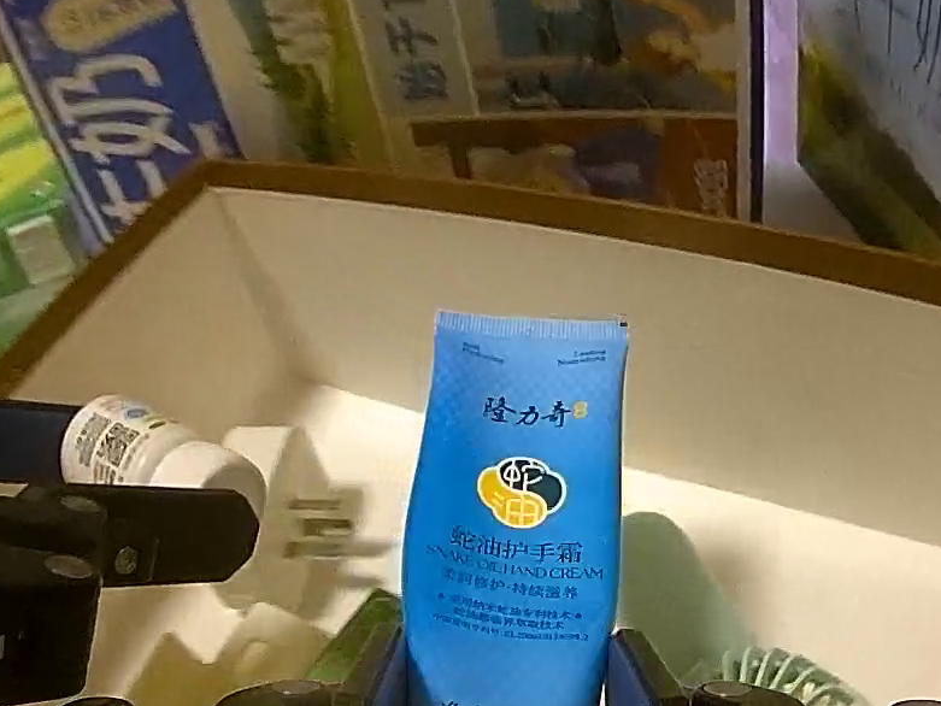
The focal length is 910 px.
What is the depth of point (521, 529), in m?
0.157
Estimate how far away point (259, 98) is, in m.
0.294
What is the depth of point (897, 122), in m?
0.330
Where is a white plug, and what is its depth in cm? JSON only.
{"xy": [295, 492], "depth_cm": 30.0}
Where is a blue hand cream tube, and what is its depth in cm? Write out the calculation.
Pixel: (518, 516)
Endpoints: (403, 602), (615, 611)
Span in pixels = sqrt((615 - 403)^2 + (611 - 602)^2) = 212 px
Physical span ≈ 3.5 cm
Distance from the camera = focal length * physical span / span in pixels = 910 * 3.5 / 212 = 15.0 cm
